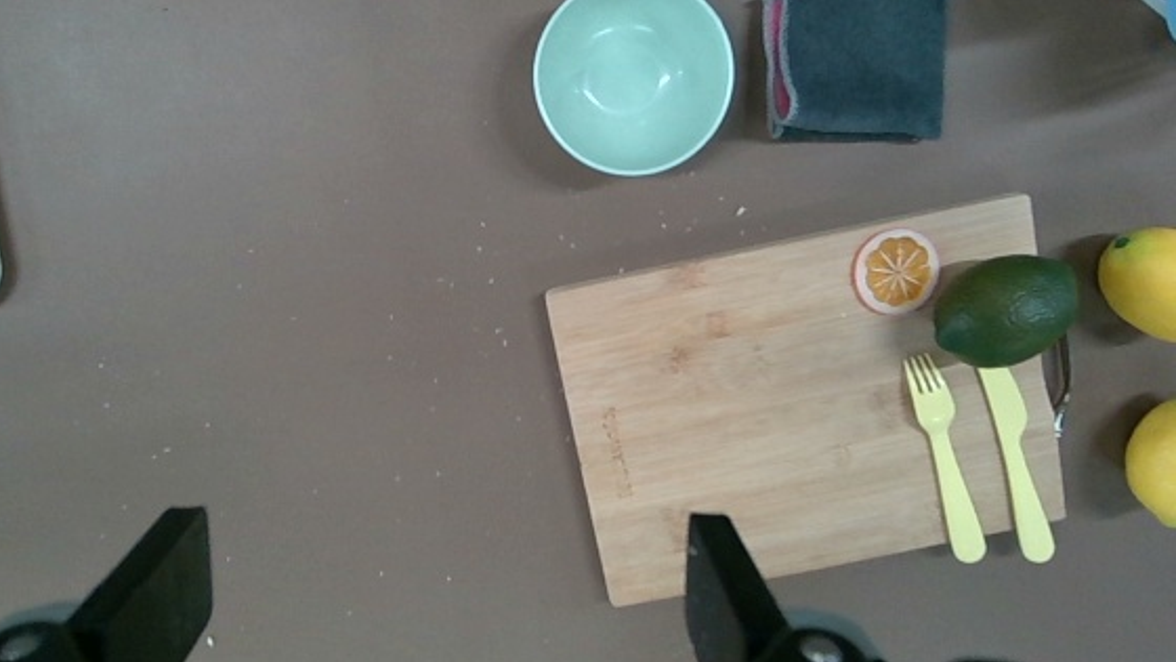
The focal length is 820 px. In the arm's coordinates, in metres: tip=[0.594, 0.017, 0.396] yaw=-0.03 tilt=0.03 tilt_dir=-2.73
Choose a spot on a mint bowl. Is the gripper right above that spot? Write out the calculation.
Mint bowl: pixel (633, 70)
Where the gripper would land: (503, 249)
Error right in the picture ≈ 0.085 m
Error up in the picture ≈ 0.119 m
Picture right, in the arm's axes = (cos(yaw), sin(yaw)) = (cos(-0.03), sin(-0.03)) = (1.000, -0.030)
Picture up, in the arm's axes = (-sin(yaw), cos(yaw)) = (0.030, 1.000)
Move = error right × picture right + error up × picture up = 0.085 × (1.000, -0.030) + 0.119 × (0.030, 1.000) = (0.089, 0.116) m
Goal = tip + move = (0.594, 0.017) + (0.089, 0.116) = (0.683, 0.133) m
Length of the move = √(0.089² + 0.116²) = 0.146 m
Lined up (within 0.02 m)? 0.146 ≥ 0.02, so no
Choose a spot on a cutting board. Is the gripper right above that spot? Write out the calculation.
Cutting board: pixel (736, 385)
Where the gripper would land: (503, 249)
Error right in the picture ≈ 0.157 m
Error up in the picture ≈ -0.093 m
Picture right, in the arm's axes = (cos(yaw), sin(yaw)) = (cos(-0.03), sin(-0.03)) = (1.000, -0.030)
Picture up, in the arm's axes = (-sin(yaw), cos(yaw)) = (0.030, 1.000)
Move = error right × picture right + error up × picture up = 0.157 × (1.000, -0.030) + (-0.093) × (0.030, 1.000) = (0.154, -0.098) m
Goal = tip + move = (0.594, 0.017) + (0.154, -0.098) = (0.748, -0.081) m
Length of the move = √(0.154² + (-0.098)²) = 0.183 m
Lined up (within 0.02 m)? 0.183 ≥ 0.02, so no
